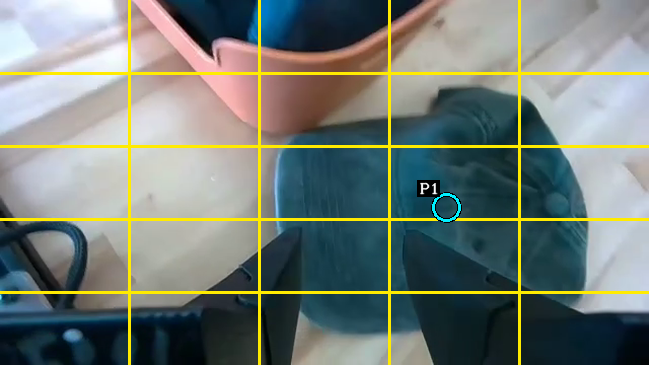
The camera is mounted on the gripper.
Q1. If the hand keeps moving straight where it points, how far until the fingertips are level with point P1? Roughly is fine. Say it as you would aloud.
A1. one hundred one millimetres

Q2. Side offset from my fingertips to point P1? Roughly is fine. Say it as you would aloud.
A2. right: sixty-eight millimetres

